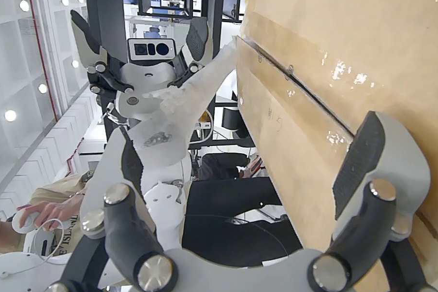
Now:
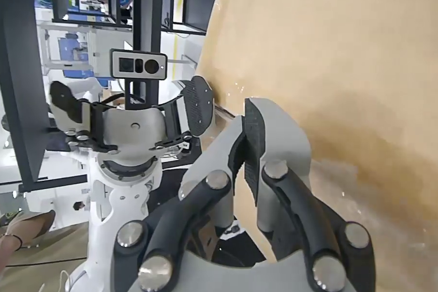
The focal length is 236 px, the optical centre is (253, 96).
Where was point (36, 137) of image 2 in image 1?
hidden
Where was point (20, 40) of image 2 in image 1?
[112, 26]
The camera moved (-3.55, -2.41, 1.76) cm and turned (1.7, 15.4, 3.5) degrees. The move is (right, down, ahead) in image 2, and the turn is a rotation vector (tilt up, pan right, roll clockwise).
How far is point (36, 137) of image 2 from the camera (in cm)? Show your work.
Match in image 1: hidden, so can't triangulate
Depth by eye: about 63.0 cm
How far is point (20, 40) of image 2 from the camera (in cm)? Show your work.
Match in image 1: (112, 26)
Lens distortion: too large to triangulate
Depth by eye: about 53.4 cm
